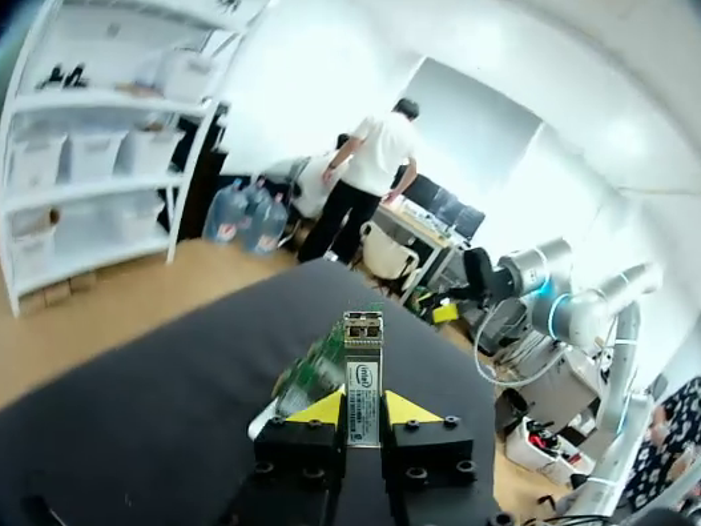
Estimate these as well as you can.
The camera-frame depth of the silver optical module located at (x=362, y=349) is 0.3 ft.
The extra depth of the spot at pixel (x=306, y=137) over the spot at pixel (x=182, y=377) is 8.0 ft.
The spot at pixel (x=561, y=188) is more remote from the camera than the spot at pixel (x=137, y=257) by 3.0 ft.
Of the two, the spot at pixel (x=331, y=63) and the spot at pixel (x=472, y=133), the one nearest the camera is the spot at pixel (x=331, y=63).
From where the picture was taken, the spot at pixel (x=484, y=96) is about 8.4 ft away.
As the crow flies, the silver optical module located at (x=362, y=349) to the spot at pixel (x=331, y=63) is 9.8 ft.
